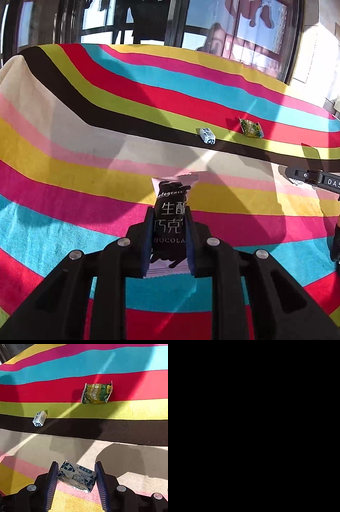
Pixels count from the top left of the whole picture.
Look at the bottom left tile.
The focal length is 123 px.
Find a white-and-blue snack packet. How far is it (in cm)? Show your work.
Location: (77, 477)
Endpoints: (59, 469), (94, 484)
Size in the image = sqrt((94 - 59)^2 + (484 - 469)^2) = 38 px
Physical size ≈ 3.5 cm
Depth = focal length * physical size / size in the image = 123 * 3.5 / 38 = 11.3 cm
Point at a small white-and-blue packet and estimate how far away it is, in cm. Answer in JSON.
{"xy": [40, 418], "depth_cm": 24.1}
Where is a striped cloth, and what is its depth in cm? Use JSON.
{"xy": [156, 431], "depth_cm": 14.4}
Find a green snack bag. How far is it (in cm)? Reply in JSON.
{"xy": [97, 393], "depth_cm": 21.5}
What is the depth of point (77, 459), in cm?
16.0
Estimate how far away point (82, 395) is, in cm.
23.4
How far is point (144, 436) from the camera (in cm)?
14.7
